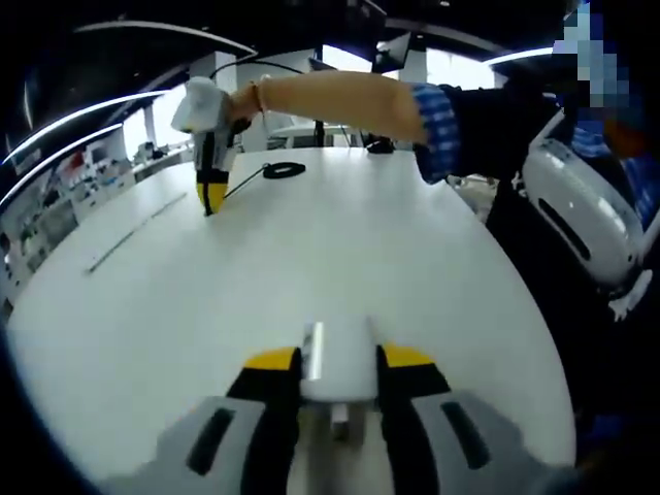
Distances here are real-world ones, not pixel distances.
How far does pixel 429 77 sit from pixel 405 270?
5.172 meters

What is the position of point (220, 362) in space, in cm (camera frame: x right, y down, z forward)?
(-7.4, 7.5, 11.2)

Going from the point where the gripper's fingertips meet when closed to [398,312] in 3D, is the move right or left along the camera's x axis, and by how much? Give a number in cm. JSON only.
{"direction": "right", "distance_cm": 4.9}

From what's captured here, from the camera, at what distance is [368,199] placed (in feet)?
1.036

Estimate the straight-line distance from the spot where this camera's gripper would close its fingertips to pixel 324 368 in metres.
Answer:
0.031

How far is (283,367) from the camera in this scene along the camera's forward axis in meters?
0.082

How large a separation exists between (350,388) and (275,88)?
346 millimetres

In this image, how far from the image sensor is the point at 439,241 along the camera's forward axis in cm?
21.9

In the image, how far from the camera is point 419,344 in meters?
0.123

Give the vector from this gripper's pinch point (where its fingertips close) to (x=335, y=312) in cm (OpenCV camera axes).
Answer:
(0.4, -0.4, 2.5)

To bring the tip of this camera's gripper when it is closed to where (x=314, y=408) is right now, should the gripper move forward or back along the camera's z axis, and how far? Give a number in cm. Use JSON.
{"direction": "back", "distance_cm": 3.4}

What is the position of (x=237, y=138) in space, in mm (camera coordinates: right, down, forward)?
(-1503, -1688, 2859)

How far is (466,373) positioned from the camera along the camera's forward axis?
99 mm

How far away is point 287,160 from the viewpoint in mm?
581

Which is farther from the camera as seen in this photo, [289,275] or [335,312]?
[289,275]

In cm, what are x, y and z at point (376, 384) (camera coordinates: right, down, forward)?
(2.1, 6.6, 8.7)

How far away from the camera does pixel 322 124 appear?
0.897m

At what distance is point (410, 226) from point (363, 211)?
0.066 m

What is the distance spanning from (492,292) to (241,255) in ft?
0.799

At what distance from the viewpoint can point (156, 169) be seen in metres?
2.062

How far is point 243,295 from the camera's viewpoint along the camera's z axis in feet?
0.536

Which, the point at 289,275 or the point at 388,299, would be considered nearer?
the point at 388,299

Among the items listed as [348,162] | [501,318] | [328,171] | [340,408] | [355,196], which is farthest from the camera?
[348,162]

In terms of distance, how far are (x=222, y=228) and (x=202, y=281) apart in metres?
0.101

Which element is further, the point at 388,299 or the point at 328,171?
the point at 328,171

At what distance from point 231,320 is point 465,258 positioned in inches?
8.70

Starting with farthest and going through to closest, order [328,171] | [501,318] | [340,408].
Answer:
1. [328,171]
2. [501,318]
3. [340,408]
